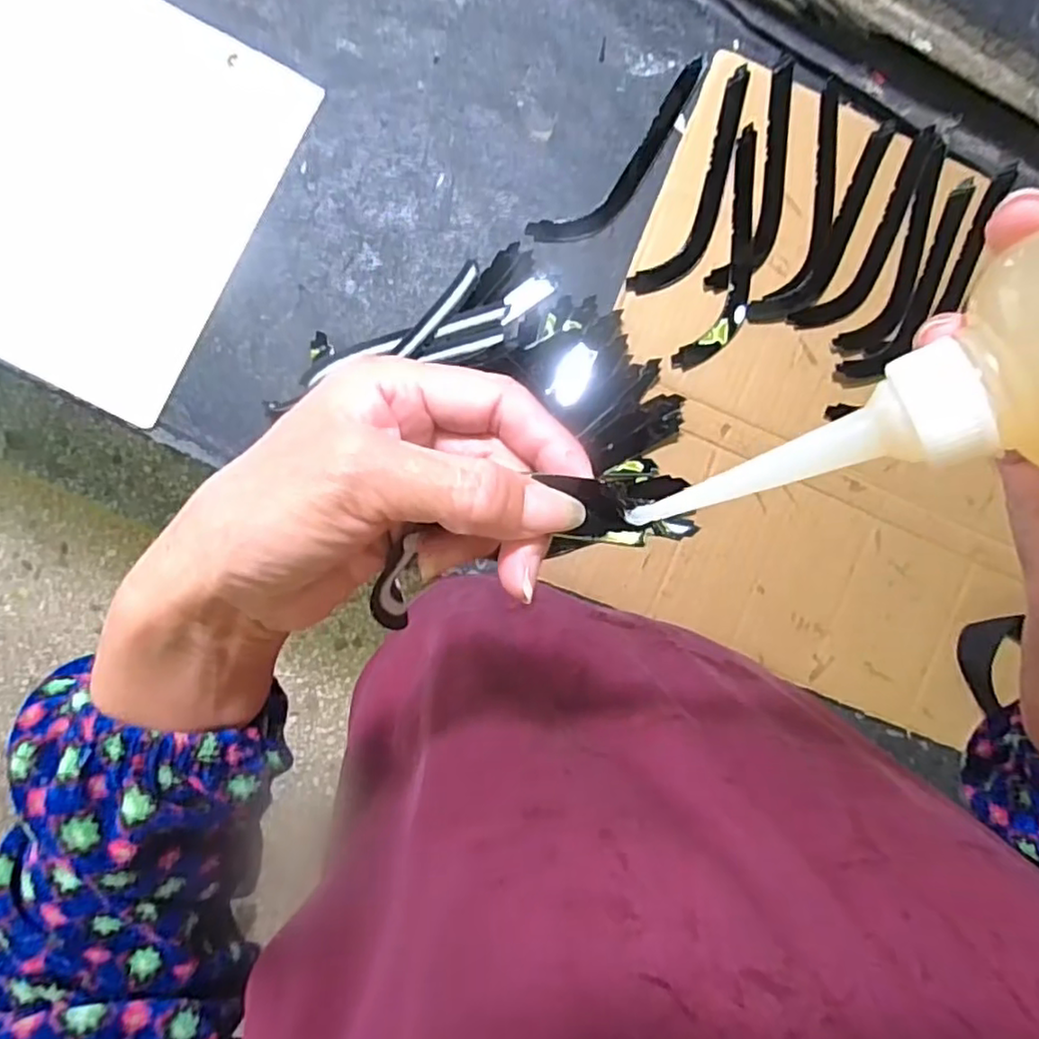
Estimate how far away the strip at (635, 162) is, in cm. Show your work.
Endpoints: (704, 60), (527, 237)
Physical size ≈ 21.6 cm
Size in the image = √((704 - 527)² + (237 - 60)²) = 250 px
Focal length ≈ 660 px
Depth = focal length · physical size / size in the image = 660 · 21.6 / 250 = 57.0 cm
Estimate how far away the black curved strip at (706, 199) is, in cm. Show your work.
Endpoints: (749, 70), (635, 295)
Physical size ≈ 21.6 cm
Size in the image = √((749 - 635)² + (295 - 70)²) = 252 px
Depth = focal length · physical size / size in the image = 660 · 21.6 / 252 = 56.6 cm
